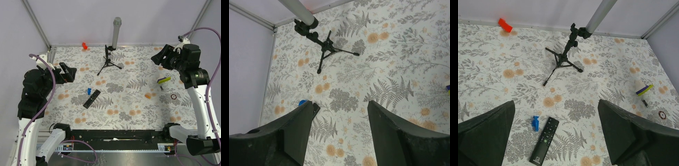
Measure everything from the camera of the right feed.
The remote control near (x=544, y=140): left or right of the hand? Left.
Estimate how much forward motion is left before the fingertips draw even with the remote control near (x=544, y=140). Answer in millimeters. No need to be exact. Approximately 82 mm.
